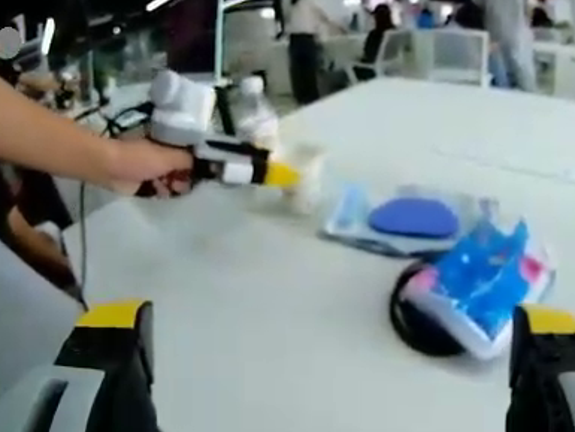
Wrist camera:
[request] Which is the more distant of the pouch @ <409, 220> and the cup @ <311, 181>?
[reply] cup
[request] How far is the blue packet @ <489, 275> from me, looking through this camera? (in millimetres) Leave out the unit.
[reply] 233
[request] Looking at this photo, what's the depth of the spot at <191, 313>? (in millimetres) Leave out the unit.
[reply] 319
[request] The spot at <362, 202> is how far from the camera? (in millimetres) Leave out the unit.
[reply] 416
[request] Camera-to-spot at <130, 232> range? (in millimetres) Leave out the unit.
[reply] 472
[request] please estimate depth for the spot at <162, 145>
(in millimetres) Leave out the unit.
[reply] 315
[request] What's the depth of the spot at <350, 319> in this frame? (in millimetres) Leave out the unit.
[reply] 281
